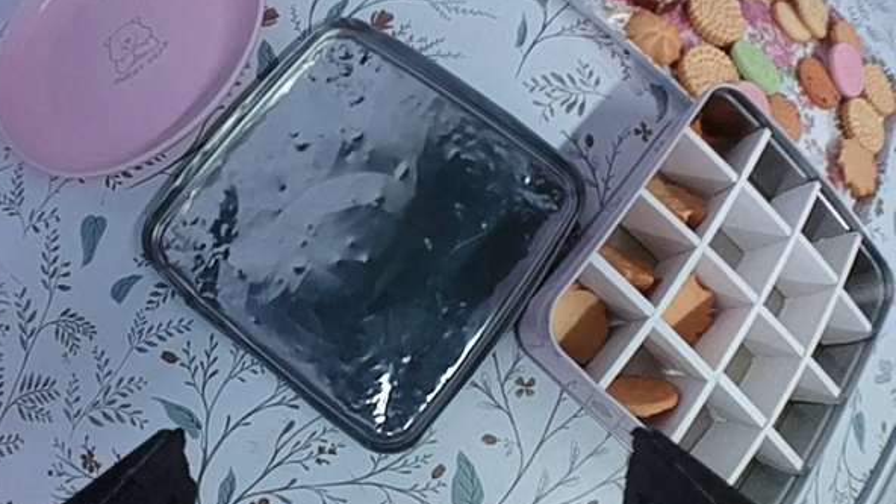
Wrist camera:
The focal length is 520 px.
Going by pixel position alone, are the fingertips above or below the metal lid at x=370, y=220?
below
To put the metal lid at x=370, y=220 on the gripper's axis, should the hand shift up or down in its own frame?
down
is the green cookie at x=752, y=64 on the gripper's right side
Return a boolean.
true
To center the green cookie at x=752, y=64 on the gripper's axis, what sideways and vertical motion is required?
right: 0.234 m, up: 0.050 m
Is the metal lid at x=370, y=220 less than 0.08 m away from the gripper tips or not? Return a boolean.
false
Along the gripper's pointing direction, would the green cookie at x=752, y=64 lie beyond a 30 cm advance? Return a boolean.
false
